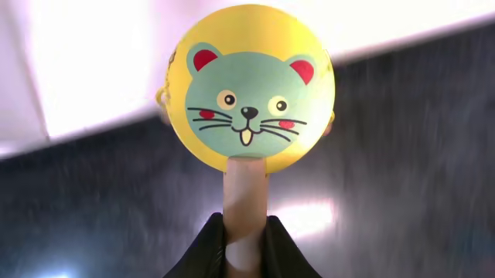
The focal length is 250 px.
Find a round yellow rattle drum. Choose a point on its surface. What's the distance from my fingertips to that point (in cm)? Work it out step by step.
Where the fingertips would meet: at (246, 219), depth ≈ 9.9 cm
Round yellow rattle drum: at (246, 96), depth ≈ 7.0 cm
Ahead = object depth - fingertip depth = 7.0 - 9.9 = -2.9 cm
Right of the fingertips ≈ 0.0 cm
Down from the fingertips ≈ -4.3 cm
Straight-line distance = sqrt(ahead^2 + right^2 + down^2) = sqrt((-2.9)^2 + 0.0^2 + (-4.3)^2) = 5.2 cm
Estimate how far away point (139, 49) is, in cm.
13.3
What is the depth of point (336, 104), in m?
0.23
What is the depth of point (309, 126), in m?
0.07
